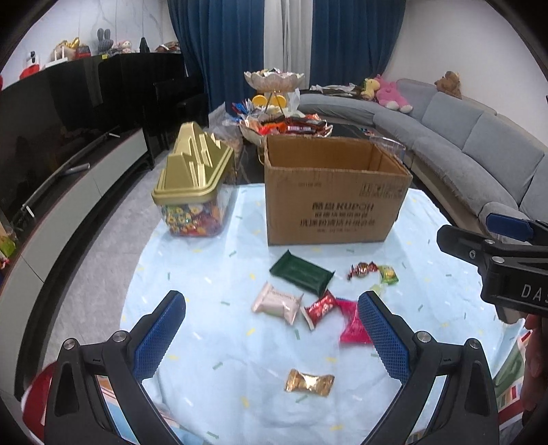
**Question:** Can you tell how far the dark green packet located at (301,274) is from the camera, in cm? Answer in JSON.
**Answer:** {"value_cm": 31.7}

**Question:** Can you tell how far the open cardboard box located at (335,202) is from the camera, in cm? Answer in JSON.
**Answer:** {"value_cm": 30.5}

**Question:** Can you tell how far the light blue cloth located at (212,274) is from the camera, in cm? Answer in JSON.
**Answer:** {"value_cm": 32.8}

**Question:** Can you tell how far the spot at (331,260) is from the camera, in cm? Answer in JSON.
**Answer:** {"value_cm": 34.8}

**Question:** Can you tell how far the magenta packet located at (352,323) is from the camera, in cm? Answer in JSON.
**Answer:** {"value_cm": 23.7}

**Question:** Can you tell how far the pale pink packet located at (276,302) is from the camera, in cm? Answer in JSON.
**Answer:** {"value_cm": 26.8}

